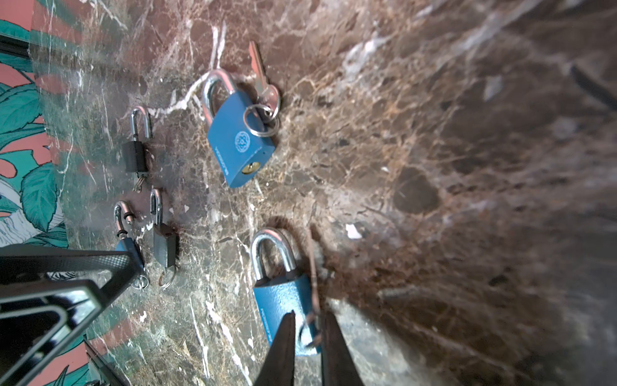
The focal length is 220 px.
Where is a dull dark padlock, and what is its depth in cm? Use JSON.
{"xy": [165, 239], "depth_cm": 18.6}
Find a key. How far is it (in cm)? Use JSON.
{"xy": [268, 95], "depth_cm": 11.3}
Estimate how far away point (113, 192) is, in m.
0.292
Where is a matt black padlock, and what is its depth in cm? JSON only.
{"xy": [133, 151], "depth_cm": 20.9}
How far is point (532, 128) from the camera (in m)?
0.062
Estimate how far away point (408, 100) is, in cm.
7.9
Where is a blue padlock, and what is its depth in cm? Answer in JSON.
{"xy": [243, 148], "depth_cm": 11.2}
